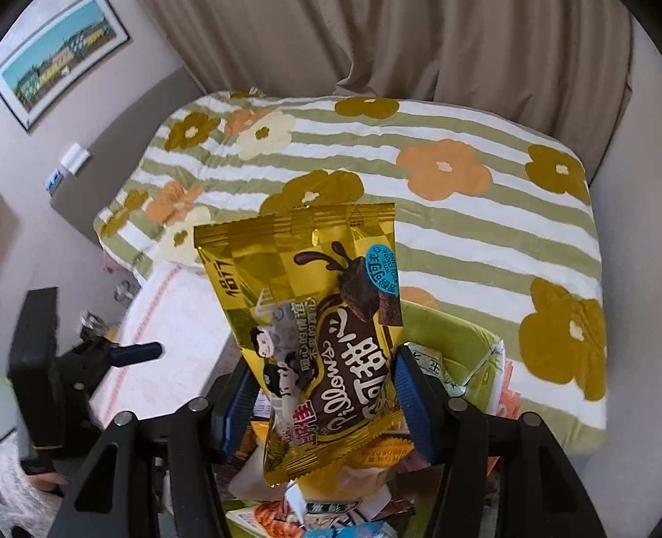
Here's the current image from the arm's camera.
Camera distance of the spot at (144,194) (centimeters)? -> 92.3 cm
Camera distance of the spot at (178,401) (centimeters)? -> 35.8 cm
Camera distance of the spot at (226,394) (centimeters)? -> 7.7 cm
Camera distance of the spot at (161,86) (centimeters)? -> 105.3 cm
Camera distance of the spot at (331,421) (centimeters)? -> 9.7 cm
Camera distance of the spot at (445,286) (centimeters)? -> 52.9 cm
